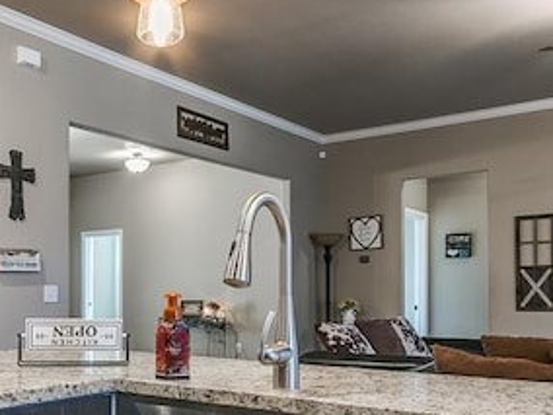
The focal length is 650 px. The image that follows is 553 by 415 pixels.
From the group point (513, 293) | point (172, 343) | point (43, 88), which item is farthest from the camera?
point (513, 293)

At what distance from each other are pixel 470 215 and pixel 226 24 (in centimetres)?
532

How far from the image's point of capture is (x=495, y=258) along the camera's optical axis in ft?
20.8

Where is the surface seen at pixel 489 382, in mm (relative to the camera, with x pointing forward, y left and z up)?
(1341, -424, -357)

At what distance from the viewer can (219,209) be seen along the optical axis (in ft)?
23.8

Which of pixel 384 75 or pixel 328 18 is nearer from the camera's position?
pixel 328 18

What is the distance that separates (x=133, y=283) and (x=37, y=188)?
3.96 m

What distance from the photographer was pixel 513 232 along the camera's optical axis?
6258mm

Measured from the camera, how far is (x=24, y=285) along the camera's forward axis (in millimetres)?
3726

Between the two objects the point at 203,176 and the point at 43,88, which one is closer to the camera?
the point at 43,88

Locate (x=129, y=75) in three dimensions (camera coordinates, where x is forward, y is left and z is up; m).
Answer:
(4.71, 1.08, 0.95)

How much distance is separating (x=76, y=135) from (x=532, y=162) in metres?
4.17

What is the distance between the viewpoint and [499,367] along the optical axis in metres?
2.75

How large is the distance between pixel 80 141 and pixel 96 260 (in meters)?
2.30

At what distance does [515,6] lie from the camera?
411 centimetres

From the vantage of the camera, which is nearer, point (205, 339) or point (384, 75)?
point (384, 75)

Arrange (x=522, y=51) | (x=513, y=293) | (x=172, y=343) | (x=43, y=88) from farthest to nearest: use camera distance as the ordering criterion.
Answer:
(x=513, y=293) > (x=522, y=51) > (x=43, y=88) > (x=172, y=343)

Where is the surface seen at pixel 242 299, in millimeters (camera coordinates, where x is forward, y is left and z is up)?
(7131, 393, -1023)

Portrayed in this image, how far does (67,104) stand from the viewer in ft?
13.8

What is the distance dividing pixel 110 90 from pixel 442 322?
5.61m

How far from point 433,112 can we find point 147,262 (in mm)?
3586

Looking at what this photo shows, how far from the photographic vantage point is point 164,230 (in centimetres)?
757

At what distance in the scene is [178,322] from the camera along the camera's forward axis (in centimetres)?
140
